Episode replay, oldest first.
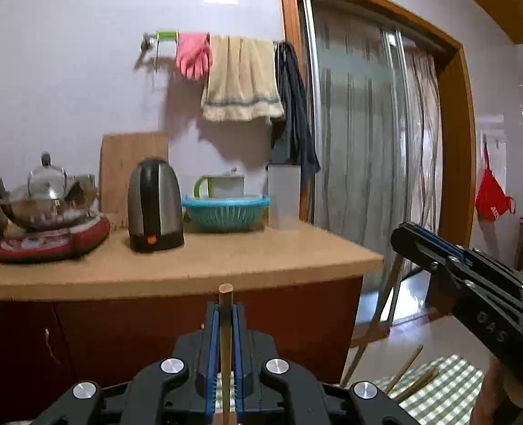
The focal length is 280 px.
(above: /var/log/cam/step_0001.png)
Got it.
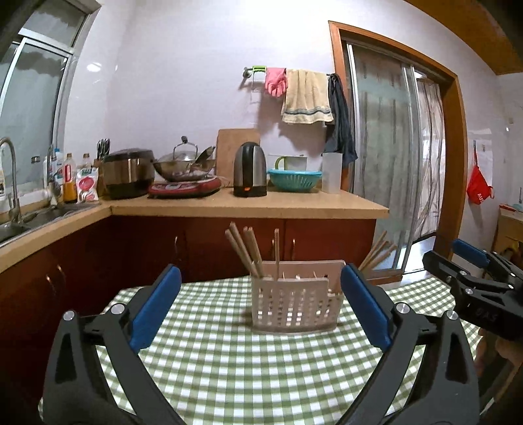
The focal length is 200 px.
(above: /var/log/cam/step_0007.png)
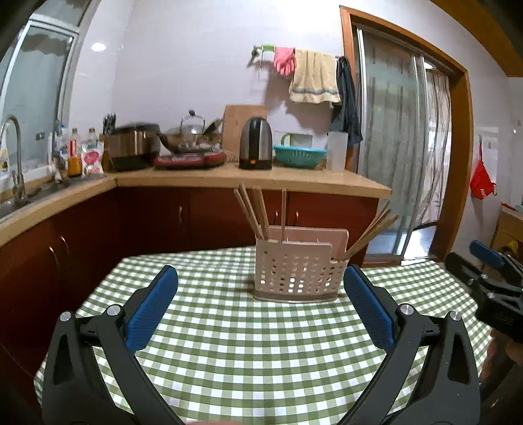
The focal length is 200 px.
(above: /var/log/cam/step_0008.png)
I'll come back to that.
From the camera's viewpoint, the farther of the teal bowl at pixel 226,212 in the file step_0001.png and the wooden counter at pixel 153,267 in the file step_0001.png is the teal bowl.
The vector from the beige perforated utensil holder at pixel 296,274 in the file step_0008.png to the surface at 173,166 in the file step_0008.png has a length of 68 centimeters.
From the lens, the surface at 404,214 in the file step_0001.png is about 158 centimeters away.
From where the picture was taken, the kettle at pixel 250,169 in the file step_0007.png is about 80 centimeters away.
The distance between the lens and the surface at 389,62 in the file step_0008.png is 113 centimeters.
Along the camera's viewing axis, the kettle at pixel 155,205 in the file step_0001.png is 63 centimeters out.
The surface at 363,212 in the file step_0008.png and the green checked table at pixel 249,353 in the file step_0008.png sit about 66 centimeters from each other.
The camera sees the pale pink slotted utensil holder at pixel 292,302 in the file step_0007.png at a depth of 34 centimeters.
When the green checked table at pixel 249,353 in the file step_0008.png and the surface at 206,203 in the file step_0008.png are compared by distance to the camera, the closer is the green checked table at pixel 249,353 in the file step_0008.png.
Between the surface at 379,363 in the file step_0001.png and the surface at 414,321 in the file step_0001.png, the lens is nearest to the surface at 379,363 in the file step_0001.png.
